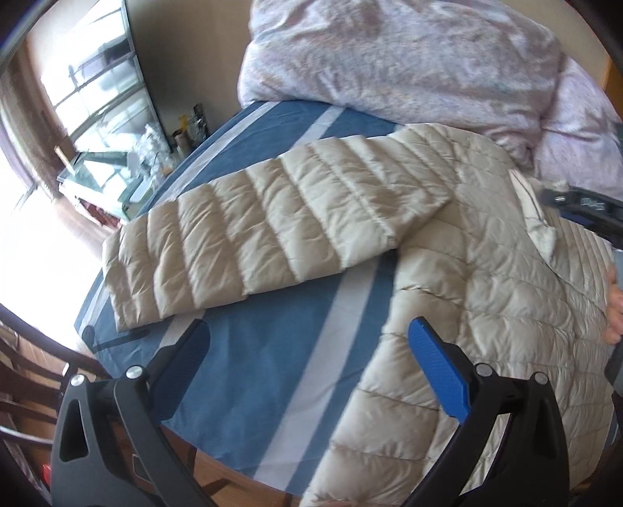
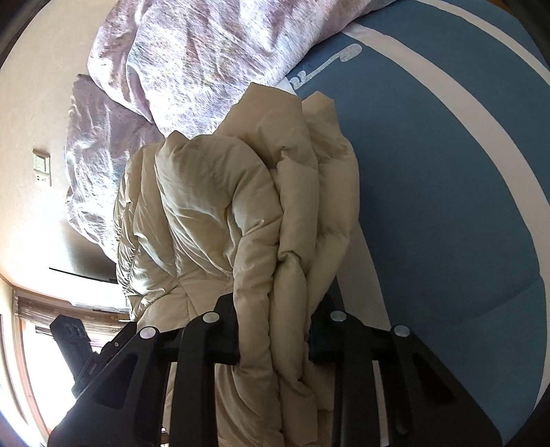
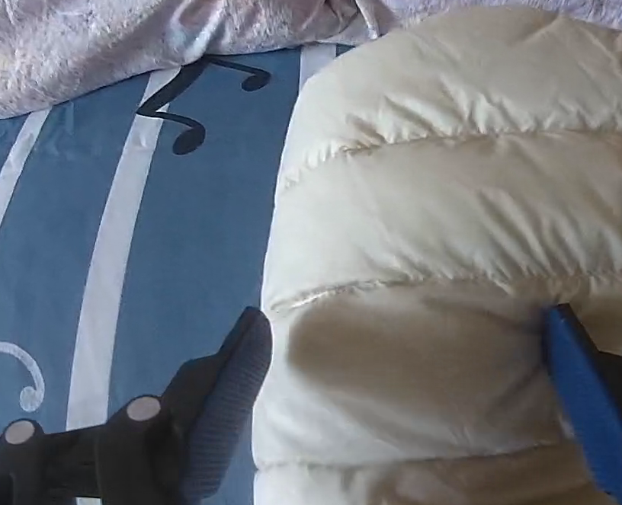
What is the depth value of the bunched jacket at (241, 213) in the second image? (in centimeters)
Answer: 9.3
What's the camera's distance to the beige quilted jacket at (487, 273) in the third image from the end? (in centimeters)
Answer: 18.9
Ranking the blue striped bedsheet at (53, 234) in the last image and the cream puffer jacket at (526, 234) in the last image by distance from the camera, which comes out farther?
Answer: blue striped bedsheet
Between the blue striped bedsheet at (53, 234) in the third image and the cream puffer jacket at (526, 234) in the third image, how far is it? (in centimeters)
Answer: 29.4
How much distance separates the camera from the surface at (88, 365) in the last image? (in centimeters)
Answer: 23.8
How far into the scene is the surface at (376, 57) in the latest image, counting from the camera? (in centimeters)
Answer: 14.7
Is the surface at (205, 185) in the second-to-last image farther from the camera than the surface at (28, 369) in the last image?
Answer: No.
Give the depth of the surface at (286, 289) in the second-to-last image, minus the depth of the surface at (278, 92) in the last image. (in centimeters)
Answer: -24.9
